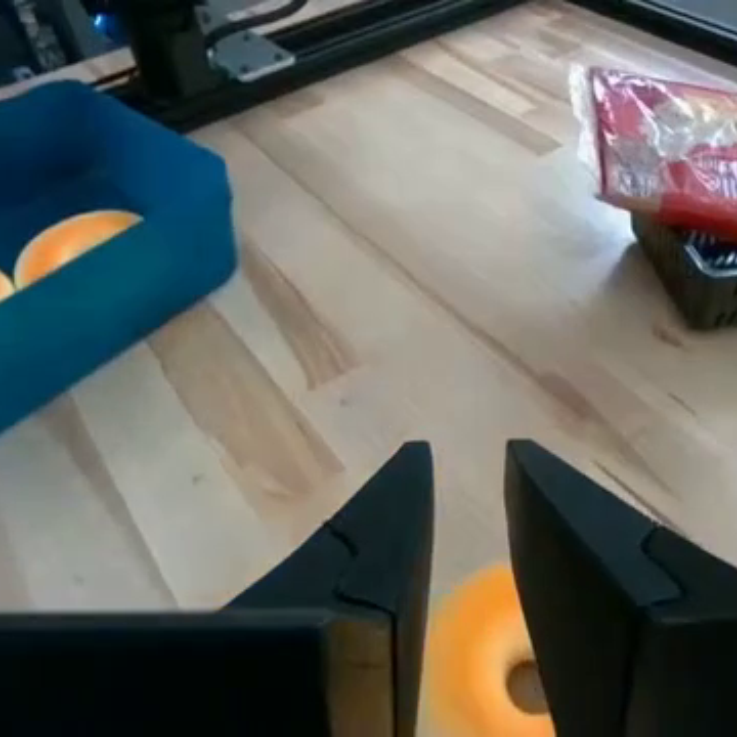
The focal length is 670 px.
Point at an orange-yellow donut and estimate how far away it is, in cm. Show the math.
Location: (74, 236)
Edges: (15, 270), (118, 211)
Span in the image = √((118 - 15)² + (270 - 211)²) = 119 px
Actual span ≈ 6.3 cm
Distance = focal length × actual span / span in the image = 670 × 6.3 / 119 = 35.5 cm
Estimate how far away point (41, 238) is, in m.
0.371
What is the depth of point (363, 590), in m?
0.061
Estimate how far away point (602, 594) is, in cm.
6.7
